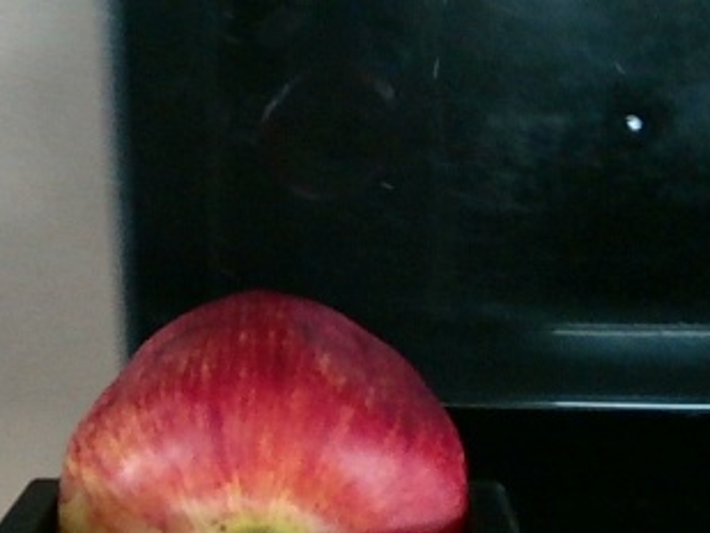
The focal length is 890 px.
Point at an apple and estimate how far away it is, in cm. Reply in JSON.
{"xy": [263, 501], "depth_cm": 13.1}
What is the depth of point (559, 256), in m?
0.331
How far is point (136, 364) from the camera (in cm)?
15.1
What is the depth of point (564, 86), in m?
0.313
